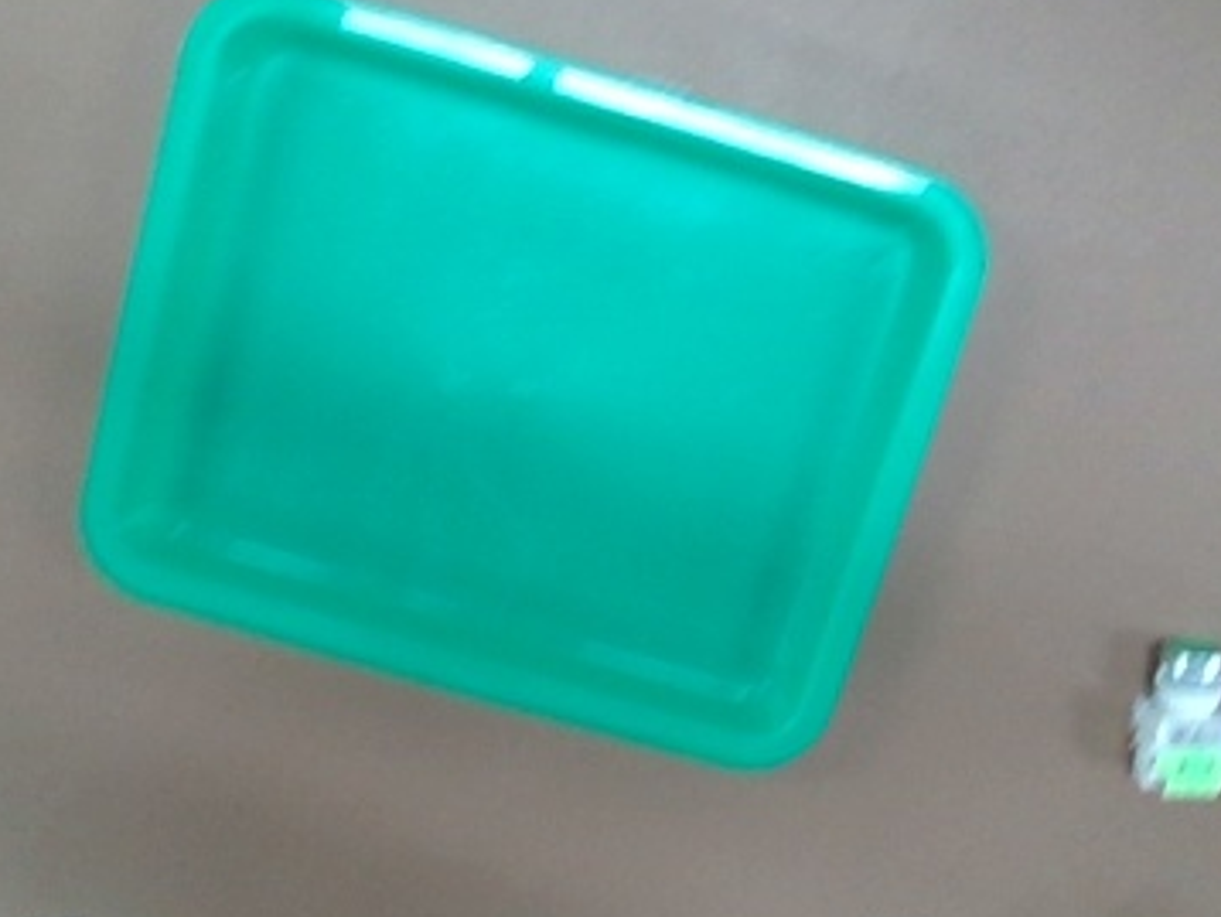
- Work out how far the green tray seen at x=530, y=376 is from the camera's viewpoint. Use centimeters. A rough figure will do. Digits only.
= 58
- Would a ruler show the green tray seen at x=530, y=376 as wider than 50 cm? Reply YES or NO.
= NO
